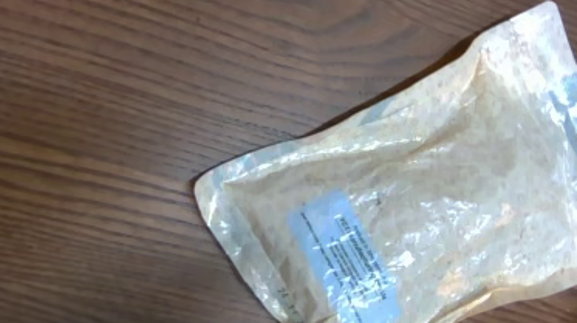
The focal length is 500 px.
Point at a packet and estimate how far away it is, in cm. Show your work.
Pixel: (418, 217)
Opposite edges: (376, 105), (479, 311)
Size in pixels = √((479 - 376)² + (311 - 105)²) = 230 px
Physical size ≈ 13.1 cm
Depth = focal length · physical size / size in pixels = 500 · 13.1 / 230 = 28.5 cm
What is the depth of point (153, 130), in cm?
25.9
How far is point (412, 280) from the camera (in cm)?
26.3
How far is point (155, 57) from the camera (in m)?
0.26
